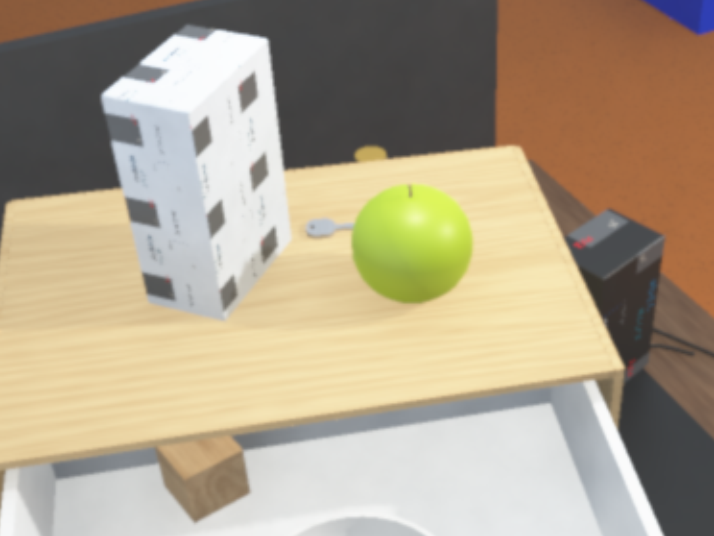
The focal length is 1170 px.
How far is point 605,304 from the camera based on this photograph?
0.996 meters

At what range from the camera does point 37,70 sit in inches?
47.45

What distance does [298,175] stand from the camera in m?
0.960

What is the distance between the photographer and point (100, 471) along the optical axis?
87.1cm

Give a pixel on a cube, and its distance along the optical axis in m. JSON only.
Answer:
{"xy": [204, 475], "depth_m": 0.809}

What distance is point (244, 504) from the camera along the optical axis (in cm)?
83.8

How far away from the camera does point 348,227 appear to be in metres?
0.894

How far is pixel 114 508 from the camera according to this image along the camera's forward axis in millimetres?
844

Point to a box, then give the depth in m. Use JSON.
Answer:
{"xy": [200, 168], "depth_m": 0.746}

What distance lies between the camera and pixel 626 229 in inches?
40.50
